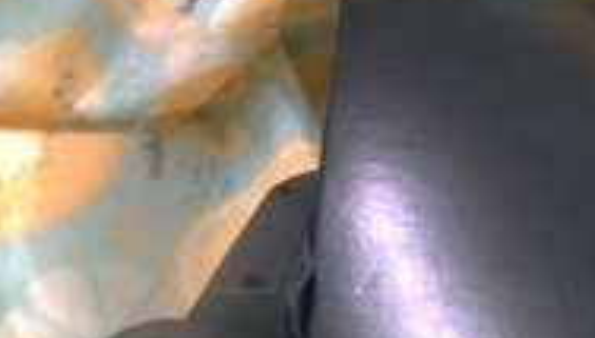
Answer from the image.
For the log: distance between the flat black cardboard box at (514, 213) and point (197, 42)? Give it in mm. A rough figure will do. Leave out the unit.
107
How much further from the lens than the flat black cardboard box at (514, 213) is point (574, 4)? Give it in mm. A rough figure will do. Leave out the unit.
23
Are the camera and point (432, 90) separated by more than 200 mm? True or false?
false
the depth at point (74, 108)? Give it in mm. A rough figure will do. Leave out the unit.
172
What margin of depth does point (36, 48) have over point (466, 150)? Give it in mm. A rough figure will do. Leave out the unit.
84
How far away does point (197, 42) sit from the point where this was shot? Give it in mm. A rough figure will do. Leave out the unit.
170
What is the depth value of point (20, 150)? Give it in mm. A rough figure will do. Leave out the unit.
171
